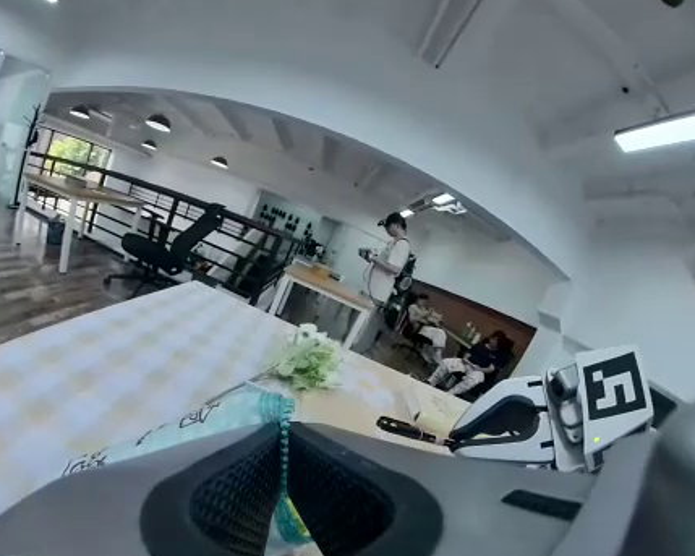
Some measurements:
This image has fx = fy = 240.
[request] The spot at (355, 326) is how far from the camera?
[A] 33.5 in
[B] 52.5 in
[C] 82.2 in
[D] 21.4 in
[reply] [C]
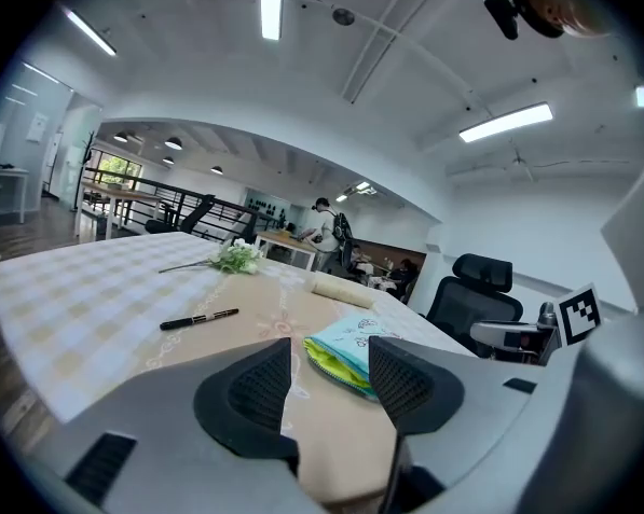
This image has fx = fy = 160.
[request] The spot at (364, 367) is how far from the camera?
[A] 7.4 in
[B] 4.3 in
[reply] [A]
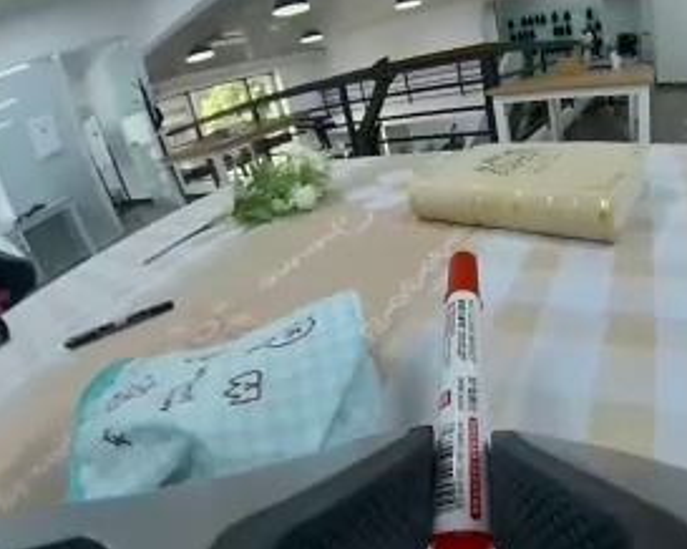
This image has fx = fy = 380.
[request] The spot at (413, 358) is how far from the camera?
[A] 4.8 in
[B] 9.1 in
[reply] [B]
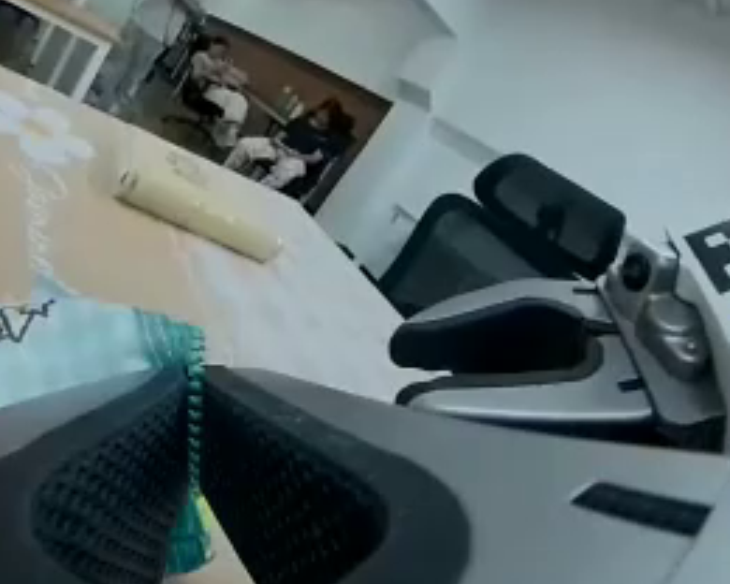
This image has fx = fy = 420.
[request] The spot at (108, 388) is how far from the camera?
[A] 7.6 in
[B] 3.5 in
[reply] [B]
